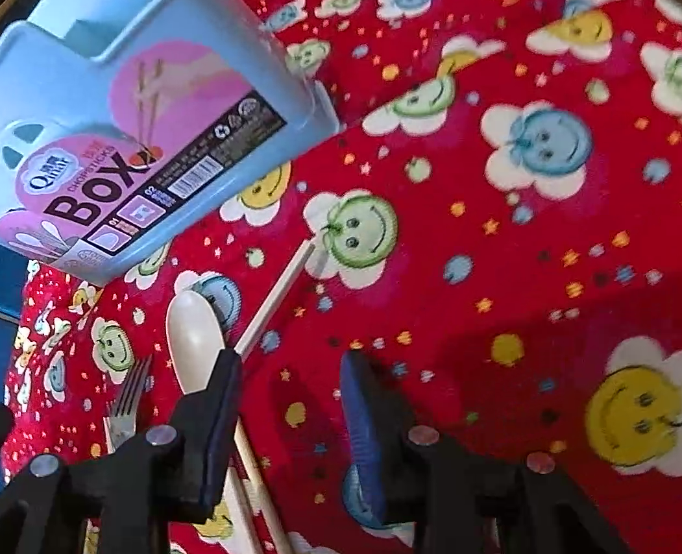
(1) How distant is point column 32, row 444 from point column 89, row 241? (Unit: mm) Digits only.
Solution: 187
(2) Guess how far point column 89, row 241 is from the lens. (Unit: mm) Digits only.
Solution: 180
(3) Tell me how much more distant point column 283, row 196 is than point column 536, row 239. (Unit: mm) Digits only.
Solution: 48
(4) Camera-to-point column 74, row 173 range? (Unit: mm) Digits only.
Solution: 137
